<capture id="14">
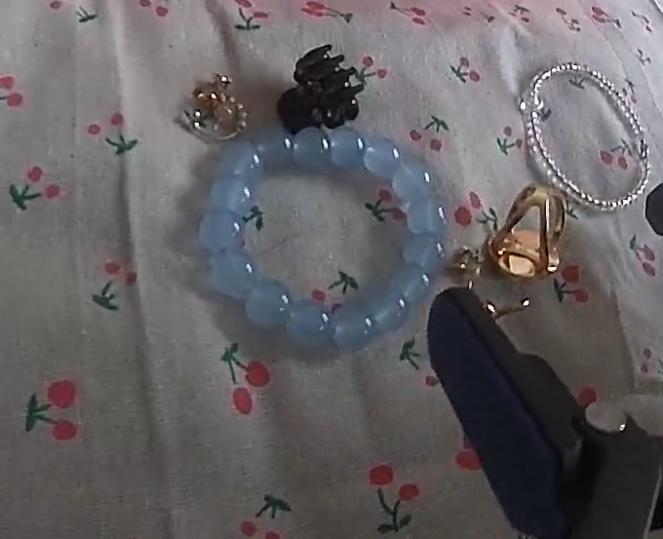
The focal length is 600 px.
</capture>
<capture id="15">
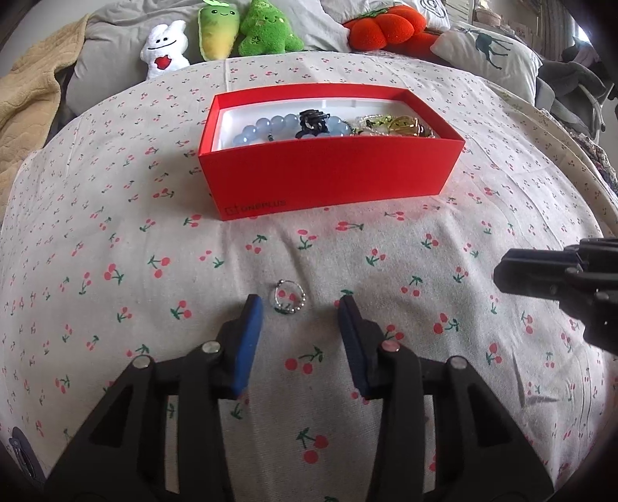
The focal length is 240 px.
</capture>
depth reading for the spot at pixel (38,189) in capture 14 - 13.2 cm
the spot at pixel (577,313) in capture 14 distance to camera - 18.2 cm
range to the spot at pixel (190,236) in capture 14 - 14.6 cm
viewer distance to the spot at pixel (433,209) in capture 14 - 17.7 cm
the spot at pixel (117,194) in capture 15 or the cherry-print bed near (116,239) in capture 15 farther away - the spot at pixel (117,194) in capture 15
